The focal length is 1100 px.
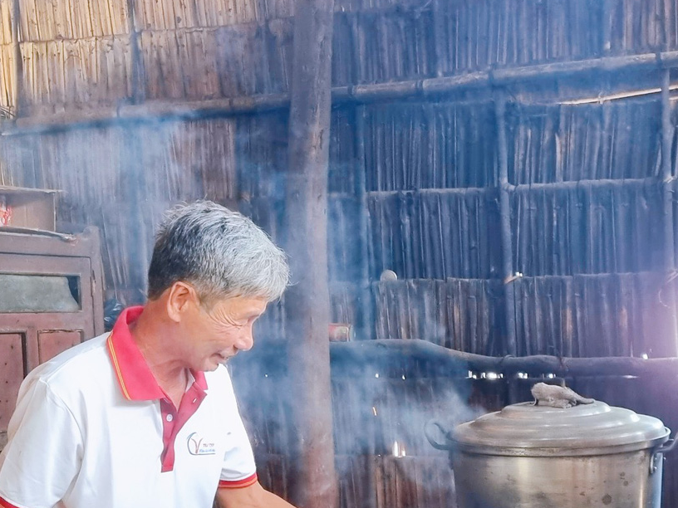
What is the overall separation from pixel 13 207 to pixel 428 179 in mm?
2243

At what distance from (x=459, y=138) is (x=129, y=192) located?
1947 mm

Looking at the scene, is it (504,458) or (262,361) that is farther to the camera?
(262,361)

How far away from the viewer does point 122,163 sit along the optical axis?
21.0 ft

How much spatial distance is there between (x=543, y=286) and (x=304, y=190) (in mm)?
1258

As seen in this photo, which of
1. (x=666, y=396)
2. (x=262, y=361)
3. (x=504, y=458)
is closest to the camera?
(x=504, y=458)

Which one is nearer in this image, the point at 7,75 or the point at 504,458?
the point at 504,458

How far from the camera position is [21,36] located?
6710mm

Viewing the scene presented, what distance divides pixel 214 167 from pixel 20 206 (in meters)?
1.07

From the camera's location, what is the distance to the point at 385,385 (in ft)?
18.8

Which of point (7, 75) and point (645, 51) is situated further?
point (7, 75)

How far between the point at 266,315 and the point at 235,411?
2.40 m

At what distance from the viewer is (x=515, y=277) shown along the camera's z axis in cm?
543

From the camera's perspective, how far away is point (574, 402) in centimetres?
368

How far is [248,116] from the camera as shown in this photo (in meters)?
6.10

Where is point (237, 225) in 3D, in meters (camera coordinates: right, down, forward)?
(-0.27, -0.07, 3.05)

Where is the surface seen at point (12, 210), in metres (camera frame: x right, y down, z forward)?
(-1.73, -0.22, 6.11)

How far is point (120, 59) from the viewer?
6.45 meters

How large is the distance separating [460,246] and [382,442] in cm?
110

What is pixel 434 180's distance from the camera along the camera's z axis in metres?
5.69

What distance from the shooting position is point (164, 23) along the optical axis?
250 inches

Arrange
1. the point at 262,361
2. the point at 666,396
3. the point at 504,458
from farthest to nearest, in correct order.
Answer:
1. the point at 262,361
2. the point at 666,396
3. the point at 504,458

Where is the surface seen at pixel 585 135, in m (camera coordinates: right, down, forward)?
(1.20, -0.57, 5.37)
